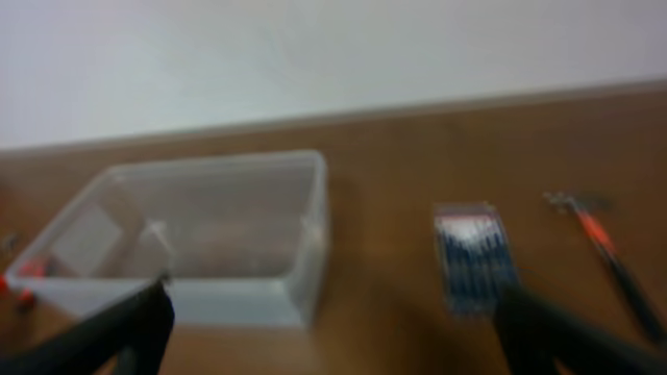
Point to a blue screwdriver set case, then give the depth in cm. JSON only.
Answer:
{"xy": [476, 255], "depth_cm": 36.4}

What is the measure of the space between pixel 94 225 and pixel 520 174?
0.56m

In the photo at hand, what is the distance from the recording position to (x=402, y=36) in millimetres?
572

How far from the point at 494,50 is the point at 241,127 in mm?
492

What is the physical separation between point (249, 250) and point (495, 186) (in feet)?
1.09

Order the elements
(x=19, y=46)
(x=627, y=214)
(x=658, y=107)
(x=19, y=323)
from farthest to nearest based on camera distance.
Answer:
(x=19, y=46), (x=658, y=107), (x=19, y=323), (x=627, y=214)

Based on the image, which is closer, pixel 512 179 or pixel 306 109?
pixel 512 179

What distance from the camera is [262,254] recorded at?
42.5 centimetres

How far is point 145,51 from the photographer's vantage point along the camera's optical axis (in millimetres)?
632

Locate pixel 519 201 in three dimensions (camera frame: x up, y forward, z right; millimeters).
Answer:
(-19, 420, 236)

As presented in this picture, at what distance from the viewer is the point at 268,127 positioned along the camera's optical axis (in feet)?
2.23

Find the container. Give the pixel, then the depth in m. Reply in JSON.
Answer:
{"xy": [198, 234], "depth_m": 0.471}

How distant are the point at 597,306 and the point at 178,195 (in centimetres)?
48.9

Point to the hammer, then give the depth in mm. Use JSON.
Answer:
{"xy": [604, 245], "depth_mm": 350}

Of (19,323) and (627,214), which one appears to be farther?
(19,323)

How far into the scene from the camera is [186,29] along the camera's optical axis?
1.964 feet

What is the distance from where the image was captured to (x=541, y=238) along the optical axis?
374mm

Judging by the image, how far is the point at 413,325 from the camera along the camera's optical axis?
325 mm

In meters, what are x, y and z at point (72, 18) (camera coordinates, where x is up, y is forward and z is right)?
(0.305, 0.608, -0.468)

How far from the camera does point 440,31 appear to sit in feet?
1.84
